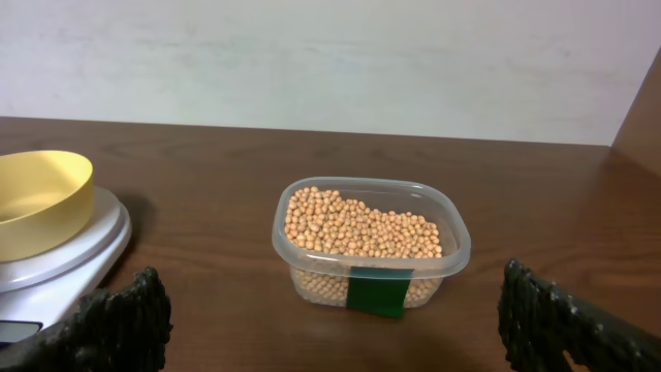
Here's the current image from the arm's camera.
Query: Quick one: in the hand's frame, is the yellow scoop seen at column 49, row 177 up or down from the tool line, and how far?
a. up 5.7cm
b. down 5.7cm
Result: b
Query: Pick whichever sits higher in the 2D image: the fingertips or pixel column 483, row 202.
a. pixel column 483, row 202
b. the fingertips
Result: a
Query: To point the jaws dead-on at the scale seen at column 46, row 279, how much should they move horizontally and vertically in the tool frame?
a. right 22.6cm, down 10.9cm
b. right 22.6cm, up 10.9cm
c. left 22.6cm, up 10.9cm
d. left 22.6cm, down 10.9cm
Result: d
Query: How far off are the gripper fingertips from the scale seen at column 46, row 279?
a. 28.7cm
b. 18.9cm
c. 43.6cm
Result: a
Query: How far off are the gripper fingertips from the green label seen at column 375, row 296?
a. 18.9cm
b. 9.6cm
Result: a
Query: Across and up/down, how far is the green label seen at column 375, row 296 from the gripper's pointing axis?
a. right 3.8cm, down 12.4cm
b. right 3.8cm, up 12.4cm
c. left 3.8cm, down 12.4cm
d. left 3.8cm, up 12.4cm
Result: a
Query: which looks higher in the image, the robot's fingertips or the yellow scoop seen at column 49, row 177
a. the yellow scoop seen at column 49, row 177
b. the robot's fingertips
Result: a
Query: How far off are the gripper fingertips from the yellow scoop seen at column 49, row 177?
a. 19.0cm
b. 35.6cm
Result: b
